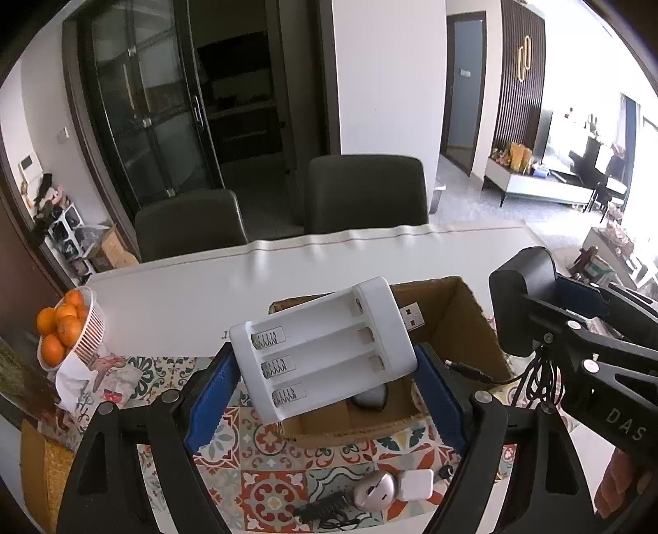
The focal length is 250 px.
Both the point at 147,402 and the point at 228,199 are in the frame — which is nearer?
the point at 147,402

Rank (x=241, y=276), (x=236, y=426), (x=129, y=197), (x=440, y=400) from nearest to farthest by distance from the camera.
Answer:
(x=440, y=400) < (x=236, y=426) < (x=241, y=276) < (x=129, y=197)

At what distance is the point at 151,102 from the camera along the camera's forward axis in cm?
91.8

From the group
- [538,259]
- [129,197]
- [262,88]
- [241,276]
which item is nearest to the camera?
[538,259]

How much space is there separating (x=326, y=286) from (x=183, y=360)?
31.4 cm

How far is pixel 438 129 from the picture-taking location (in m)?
1.17

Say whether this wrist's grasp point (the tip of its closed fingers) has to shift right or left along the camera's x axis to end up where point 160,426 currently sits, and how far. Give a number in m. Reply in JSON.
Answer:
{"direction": "left", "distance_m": 0.050}

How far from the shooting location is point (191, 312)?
1.547 feet

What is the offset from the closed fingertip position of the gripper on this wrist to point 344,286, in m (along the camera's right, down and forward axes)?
(0.036, -0.021, 0.366)

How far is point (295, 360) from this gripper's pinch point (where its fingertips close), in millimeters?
27

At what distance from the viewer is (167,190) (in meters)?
1.38

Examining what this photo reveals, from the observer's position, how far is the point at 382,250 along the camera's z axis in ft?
1.84

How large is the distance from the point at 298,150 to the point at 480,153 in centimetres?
210.3

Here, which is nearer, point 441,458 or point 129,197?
point 441,458

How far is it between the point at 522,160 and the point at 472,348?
2564 millimetres

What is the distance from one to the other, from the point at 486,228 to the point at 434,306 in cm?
45.3

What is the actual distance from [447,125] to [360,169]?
128.48 inches

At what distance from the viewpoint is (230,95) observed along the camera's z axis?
2350 mm

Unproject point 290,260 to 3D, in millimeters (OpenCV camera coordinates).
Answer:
(-79, -42, 557)

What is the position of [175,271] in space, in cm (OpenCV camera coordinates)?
(-38.4, -2.1, 56.2)

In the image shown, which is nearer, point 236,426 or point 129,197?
point 236,426

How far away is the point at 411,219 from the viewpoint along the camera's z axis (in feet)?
2.49

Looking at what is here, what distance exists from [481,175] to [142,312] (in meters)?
3.08

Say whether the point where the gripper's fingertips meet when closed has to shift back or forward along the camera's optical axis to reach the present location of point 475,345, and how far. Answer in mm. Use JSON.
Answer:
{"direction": "forward", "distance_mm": 132}

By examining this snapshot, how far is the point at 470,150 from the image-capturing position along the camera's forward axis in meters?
3.01

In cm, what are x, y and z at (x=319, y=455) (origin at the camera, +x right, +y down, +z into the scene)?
(-0.9, 24.2, 28.6)

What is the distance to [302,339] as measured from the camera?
11.0cm
